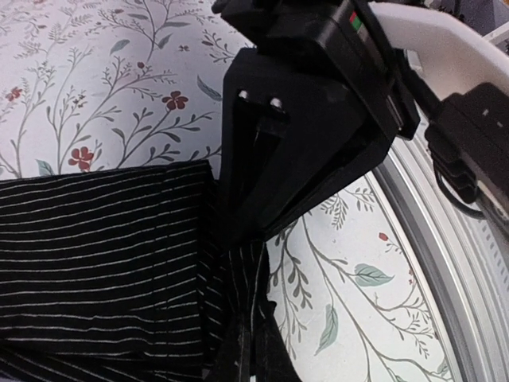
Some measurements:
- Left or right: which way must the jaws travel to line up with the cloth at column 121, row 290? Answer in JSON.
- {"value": "left"}
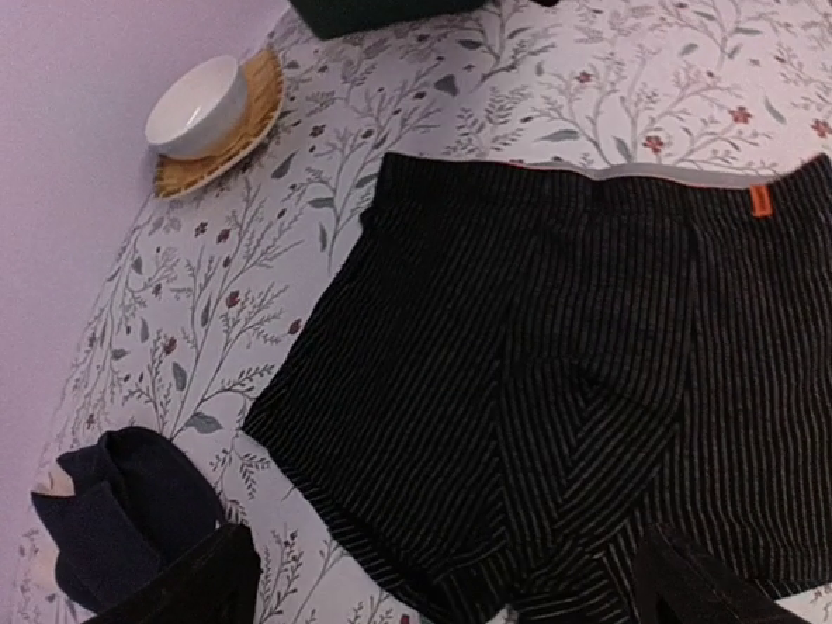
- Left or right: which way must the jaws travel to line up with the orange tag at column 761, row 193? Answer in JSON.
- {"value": "right"}
